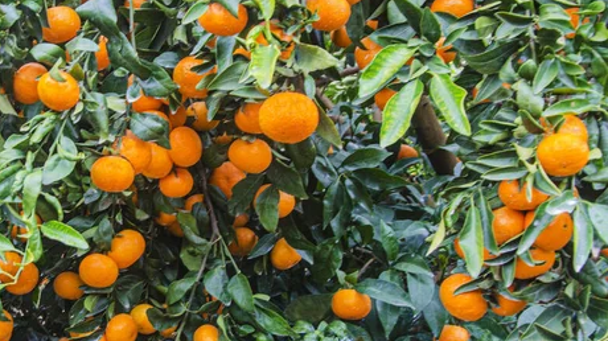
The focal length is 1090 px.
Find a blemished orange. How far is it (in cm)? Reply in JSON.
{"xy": [288, 116], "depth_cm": 128.0}
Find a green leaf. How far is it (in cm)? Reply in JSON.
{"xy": [399, 113], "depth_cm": 123.1}
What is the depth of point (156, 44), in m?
1.564
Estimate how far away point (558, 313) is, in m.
1.274
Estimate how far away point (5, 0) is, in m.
1.453
